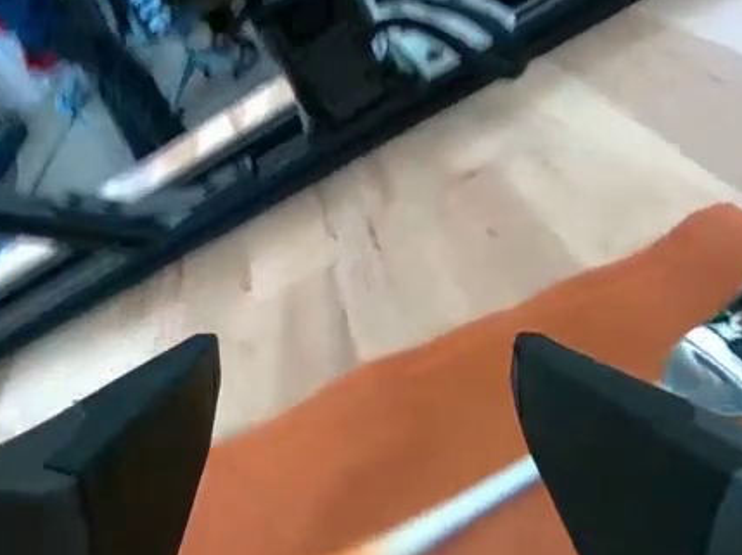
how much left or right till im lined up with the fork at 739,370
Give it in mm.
Around 85 mm right.
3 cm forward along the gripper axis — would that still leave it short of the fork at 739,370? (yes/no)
No.
